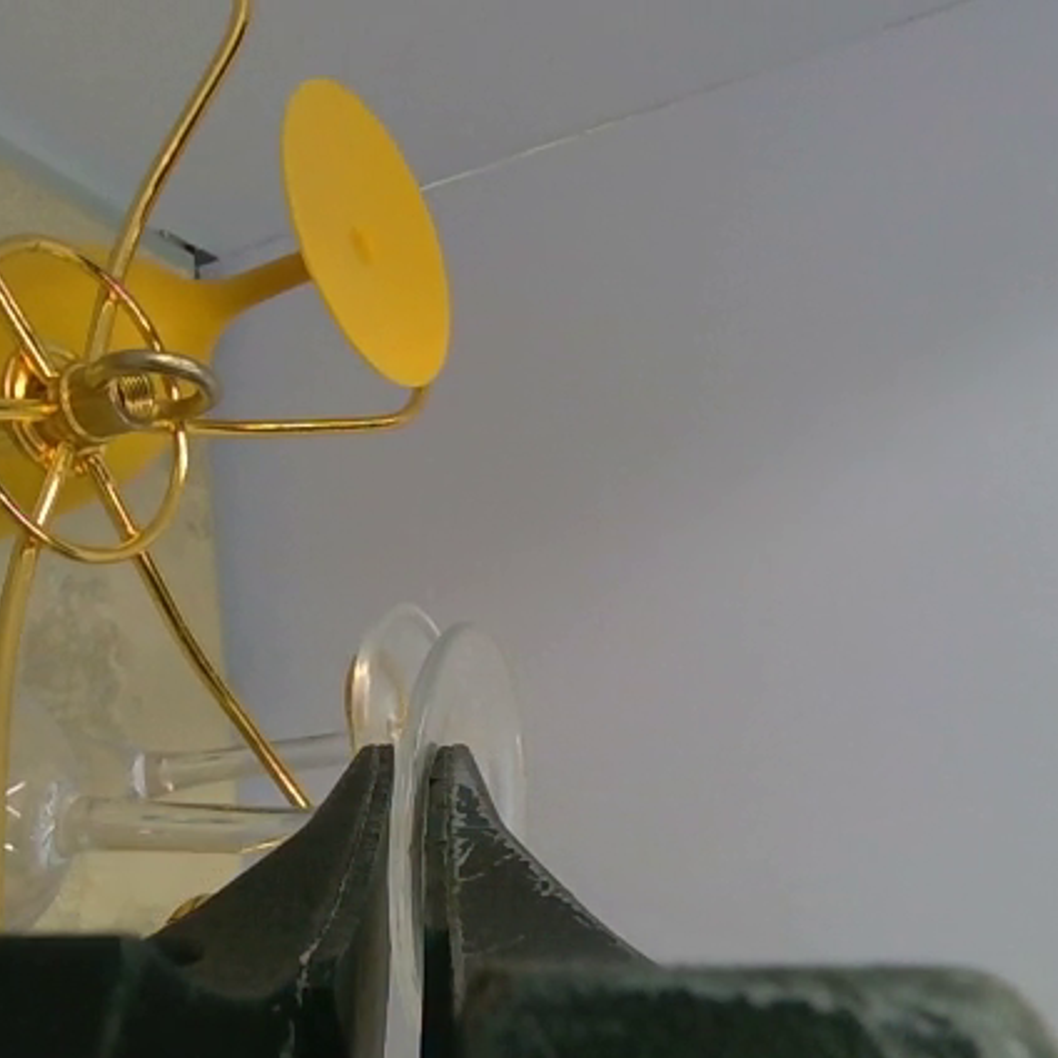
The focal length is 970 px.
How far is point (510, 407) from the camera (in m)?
0.70
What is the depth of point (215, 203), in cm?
72.3
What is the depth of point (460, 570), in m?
0.70
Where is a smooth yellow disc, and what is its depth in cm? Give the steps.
Location: (363, 220)
Endpoints: (305, 83), (425, 384)
Size in pixels = sqrt((425 - 305)^2 + (384 - 83)^2) = 324 px
Real size: about 7.4 cm
Depth = focal length * real size / size in pixels = 970 * 7.4 / 324 = 22.2 cm
